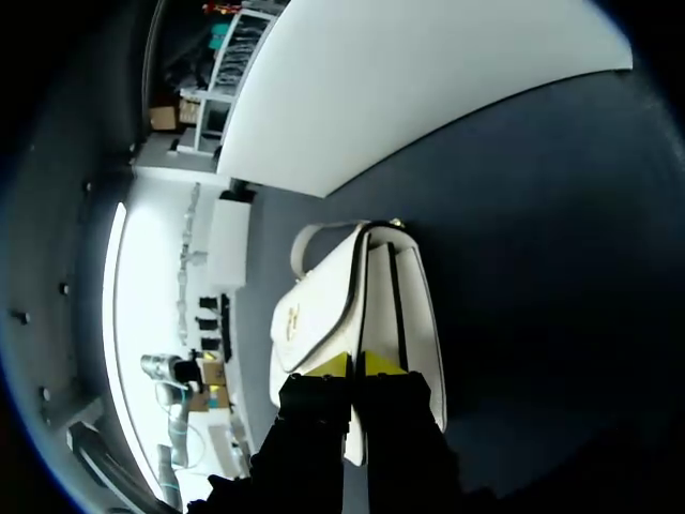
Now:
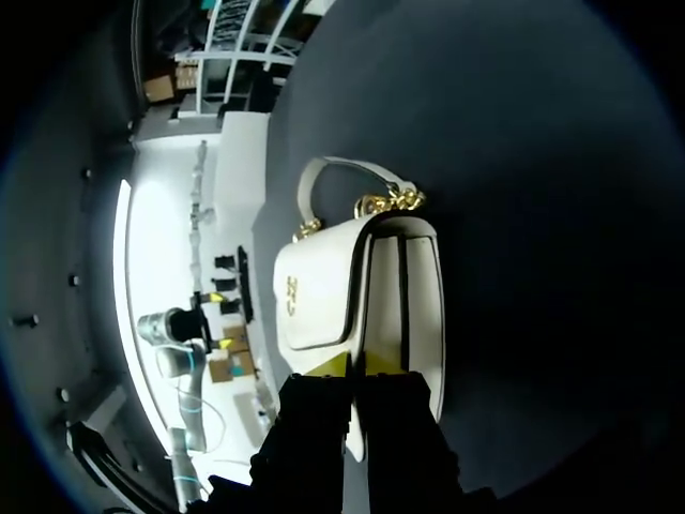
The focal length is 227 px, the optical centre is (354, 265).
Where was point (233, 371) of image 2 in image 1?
[210, 403]
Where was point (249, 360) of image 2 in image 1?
[225, 394]
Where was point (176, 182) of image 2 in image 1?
[169, 214]
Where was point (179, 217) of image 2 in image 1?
[168, 251]
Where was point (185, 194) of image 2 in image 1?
[177, 230]
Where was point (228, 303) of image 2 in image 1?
[209, 341]
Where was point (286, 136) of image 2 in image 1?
[259, 247]
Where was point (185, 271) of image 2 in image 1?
[171, 307]
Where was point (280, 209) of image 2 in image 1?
[255, 302]
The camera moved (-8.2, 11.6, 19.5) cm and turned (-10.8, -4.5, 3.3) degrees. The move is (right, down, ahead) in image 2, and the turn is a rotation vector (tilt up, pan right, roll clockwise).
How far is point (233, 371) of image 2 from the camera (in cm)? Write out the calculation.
Match in image 1: (210, 403)
Lens distortion: too large to triangulate
Depth ≈ 222.6 cm
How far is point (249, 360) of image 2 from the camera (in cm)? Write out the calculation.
Match in image 1: (225, 394)
Lens distortion: too large to triangulate
Depth ≈ 240.2 cm
